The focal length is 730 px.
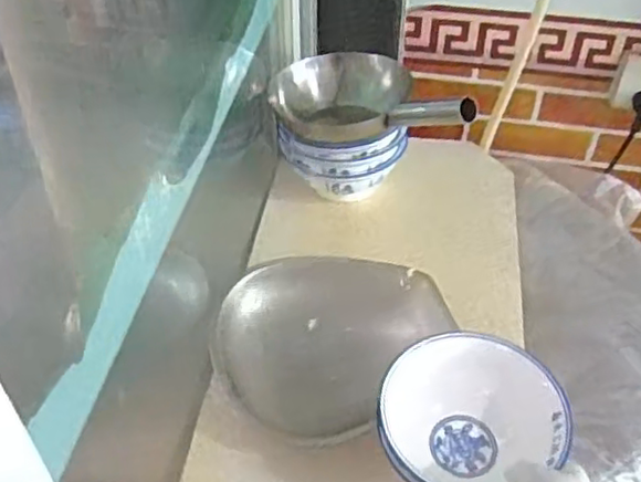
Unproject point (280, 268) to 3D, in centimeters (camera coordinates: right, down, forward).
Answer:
(-5.1, 3.4, 92.7)

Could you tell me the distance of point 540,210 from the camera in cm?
104.5

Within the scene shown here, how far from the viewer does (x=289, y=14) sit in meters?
1.070

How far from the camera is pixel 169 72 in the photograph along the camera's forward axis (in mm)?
1253

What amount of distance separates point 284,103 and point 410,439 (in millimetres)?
470

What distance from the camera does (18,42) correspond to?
126.0 cm

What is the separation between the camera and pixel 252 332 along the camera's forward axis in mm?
865

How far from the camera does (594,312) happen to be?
953mm

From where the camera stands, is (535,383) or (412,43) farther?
(412,43)

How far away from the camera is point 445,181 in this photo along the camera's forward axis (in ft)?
3.551

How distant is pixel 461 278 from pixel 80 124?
0.787 metres

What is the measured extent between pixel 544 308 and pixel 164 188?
54.9 centimetres

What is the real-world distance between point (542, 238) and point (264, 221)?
0.393 metres

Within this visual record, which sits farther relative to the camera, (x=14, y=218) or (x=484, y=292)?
(x=14, y=218)

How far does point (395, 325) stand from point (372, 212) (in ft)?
0.756

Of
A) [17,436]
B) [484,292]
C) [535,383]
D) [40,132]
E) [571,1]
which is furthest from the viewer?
[40,132]

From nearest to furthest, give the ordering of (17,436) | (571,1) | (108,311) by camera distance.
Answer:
(17,436) < (108,311) < (571,1)

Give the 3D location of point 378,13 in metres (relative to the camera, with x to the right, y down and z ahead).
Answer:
(0.086, -0.337, 1.081)

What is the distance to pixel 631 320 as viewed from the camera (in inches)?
36.81

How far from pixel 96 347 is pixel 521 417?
1.347ft

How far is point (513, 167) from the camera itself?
1.118m

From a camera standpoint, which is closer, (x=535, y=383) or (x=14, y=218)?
(x=535, y=383)

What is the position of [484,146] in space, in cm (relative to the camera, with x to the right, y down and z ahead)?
(26.0, -15.0, 115.1)
